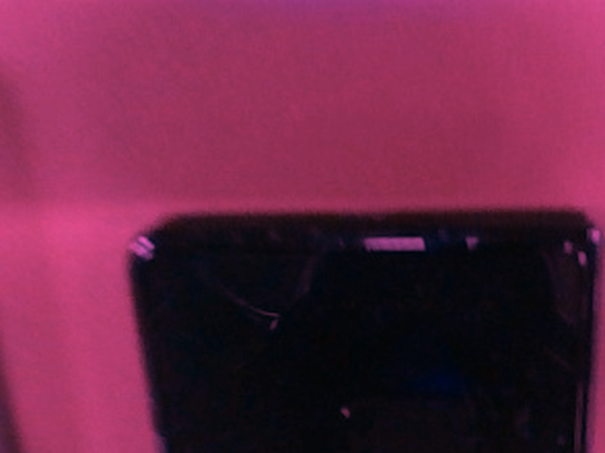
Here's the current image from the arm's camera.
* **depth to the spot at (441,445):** 0.121 meters.
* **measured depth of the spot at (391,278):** 0.115 meters.
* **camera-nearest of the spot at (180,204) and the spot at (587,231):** The spot at (587,231).
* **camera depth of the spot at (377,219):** 0.117 meters.
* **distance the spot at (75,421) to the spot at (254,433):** 0.038 meters.
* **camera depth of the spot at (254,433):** 0.126 meters.
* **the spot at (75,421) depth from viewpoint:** 0.145 meters.
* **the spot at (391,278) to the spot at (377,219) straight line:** 0.009 meters.
